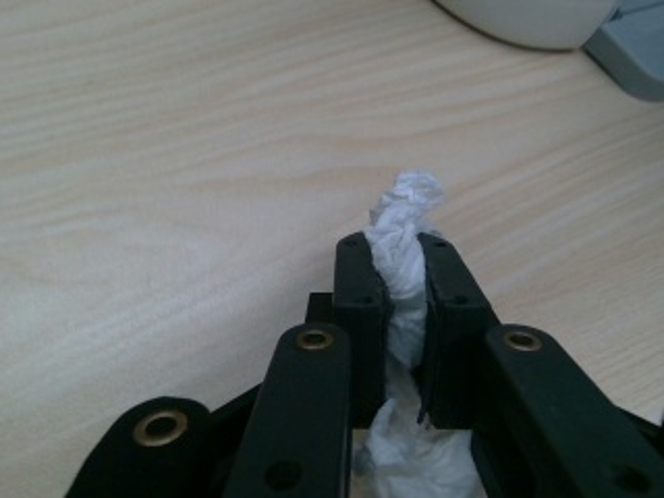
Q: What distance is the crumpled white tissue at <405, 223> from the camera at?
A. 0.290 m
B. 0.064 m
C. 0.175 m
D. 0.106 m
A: D
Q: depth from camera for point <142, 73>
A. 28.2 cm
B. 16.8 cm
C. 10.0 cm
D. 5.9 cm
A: B
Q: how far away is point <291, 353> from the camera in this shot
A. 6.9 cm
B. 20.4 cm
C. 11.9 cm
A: A
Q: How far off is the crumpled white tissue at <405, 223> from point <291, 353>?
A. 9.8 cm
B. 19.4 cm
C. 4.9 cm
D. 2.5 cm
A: C
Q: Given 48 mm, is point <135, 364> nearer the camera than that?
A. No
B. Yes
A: A
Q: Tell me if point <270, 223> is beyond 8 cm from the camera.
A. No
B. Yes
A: B
